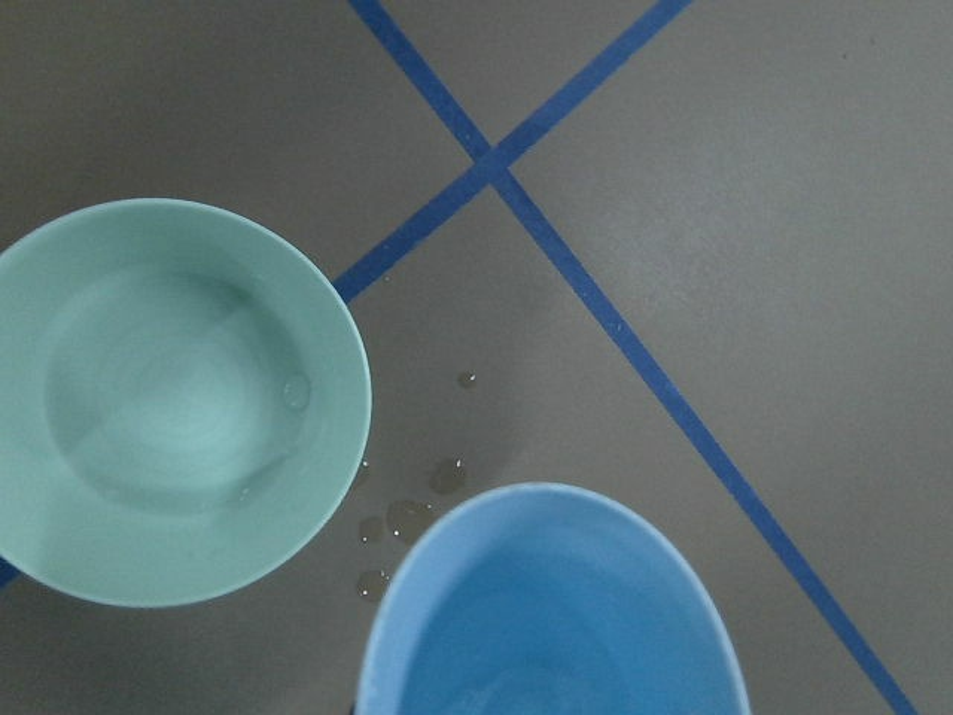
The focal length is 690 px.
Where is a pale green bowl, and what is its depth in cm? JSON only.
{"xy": [186, 380], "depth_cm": 22.8}
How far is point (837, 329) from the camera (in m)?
0.327
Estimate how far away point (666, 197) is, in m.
0.292
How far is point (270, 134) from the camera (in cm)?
23.7
